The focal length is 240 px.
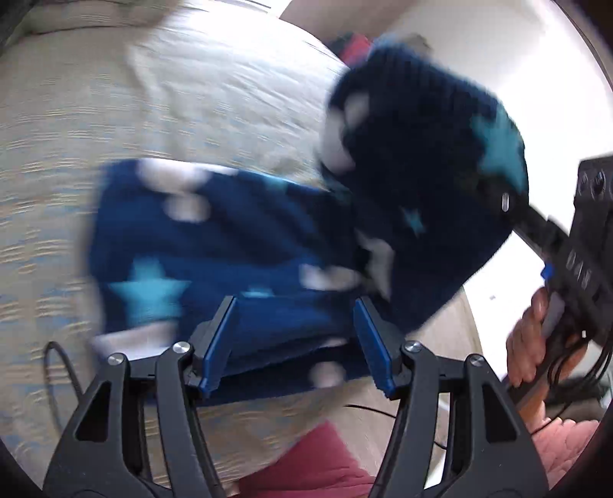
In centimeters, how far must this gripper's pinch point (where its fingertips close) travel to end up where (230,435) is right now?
15.2

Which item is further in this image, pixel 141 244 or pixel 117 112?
pixel 117 112

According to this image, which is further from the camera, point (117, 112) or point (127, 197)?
point (117, 112)

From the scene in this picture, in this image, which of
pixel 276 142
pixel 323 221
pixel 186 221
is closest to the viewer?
pixel 186 221

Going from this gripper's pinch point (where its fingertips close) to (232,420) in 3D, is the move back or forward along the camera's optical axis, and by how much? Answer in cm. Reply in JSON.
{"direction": "forward", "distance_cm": 3.5}

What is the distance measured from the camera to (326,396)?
0.223 m

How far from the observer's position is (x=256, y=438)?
0.166m

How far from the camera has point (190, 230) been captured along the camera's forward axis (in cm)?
20.8

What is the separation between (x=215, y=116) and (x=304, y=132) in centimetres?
17.1

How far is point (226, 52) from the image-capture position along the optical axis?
43.3 centimetres

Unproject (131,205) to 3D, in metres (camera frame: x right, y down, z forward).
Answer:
(-0.156, -0.037, 0.182)

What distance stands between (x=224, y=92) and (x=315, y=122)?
201 mm

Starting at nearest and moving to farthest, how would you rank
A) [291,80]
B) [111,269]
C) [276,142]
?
[111,269] → [276,142] → [291,80]

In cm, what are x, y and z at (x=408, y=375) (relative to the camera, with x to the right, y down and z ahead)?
(3.9, 4.6, 6.7)

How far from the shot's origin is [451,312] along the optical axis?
1.604 meters

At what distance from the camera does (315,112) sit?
0.476 metres

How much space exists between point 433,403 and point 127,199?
0.258m

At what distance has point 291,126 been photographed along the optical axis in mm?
406

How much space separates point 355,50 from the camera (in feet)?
5.574

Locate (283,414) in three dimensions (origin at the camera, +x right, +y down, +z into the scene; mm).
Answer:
(-13, 169, 192)

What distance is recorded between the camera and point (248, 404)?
182 mm

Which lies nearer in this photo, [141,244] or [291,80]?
[141,244]

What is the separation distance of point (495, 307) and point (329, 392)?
95.15 inches

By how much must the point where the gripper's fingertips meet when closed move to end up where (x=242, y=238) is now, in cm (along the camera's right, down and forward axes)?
(-5.4, -4.1, 10.3)

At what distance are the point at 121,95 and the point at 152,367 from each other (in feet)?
1.334

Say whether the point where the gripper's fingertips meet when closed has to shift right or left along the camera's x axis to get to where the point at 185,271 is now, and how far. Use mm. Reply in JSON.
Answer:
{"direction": "left", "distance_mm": 97}

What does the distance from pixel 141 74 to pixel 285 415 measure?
0.555 meters
